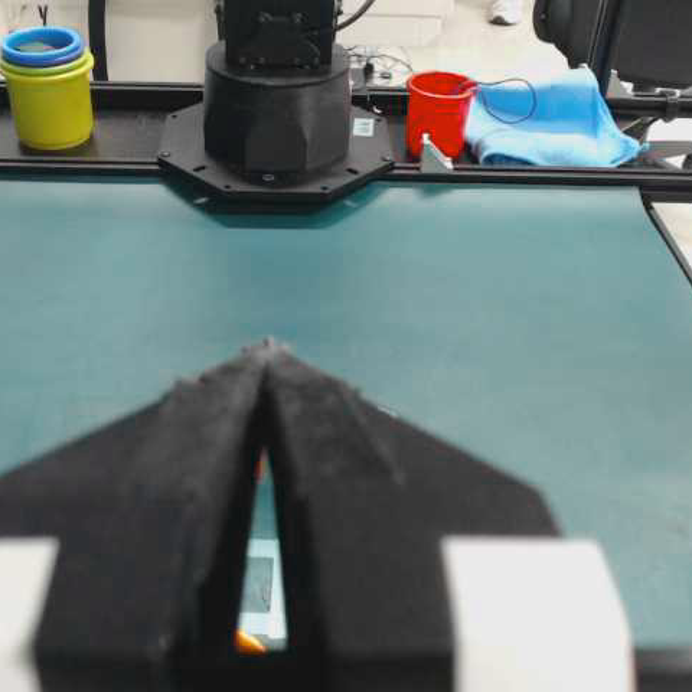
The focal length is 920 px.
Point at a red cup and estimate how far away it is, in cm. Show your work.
Pixel: (440, 107)
Opposite edges: (407, 113), (466, 117)
Size in the image = sqrt((466 - 407)^2 + (117 - 113)^2) = 59 px
True size ≈ 5.5 cm
Distance = focal length * true size / size in the image = 920 * 5.5 / 59 = 85.8 cm
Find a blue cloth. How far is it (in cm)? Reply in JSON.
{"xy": [541, 124], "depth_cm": 92.4}
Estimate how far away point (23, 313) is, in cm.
65.1
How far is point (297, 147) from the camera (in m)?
0.78
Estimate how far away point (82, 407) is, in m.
0.56
